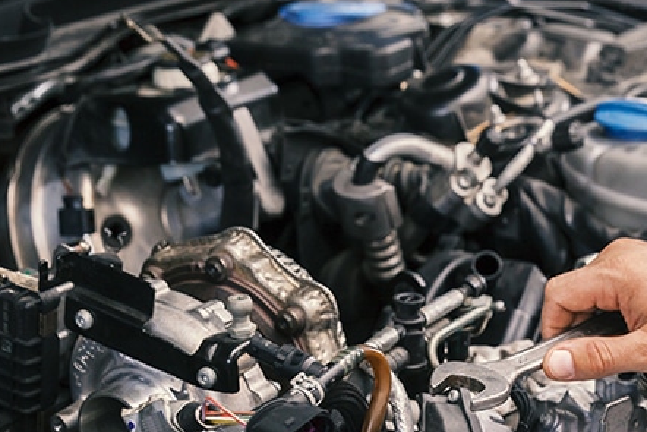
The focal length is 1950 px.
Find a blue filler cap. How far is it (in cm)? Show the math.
Position in the image: (330, 12)
Edge pixels: (281, 16), (384, 10)
Size in the image = √((384 - 281)² + (16 - 10)²) = 103 px
Physical size ≈ 7.7 cm
Depth = focal length · physical size / size in the image = 1950 · 7.7 / 103 = 145.8 cm
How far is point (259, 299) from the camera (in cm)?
113.9
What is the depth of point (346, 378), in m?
1.050
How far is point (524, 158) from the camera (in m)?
1.315
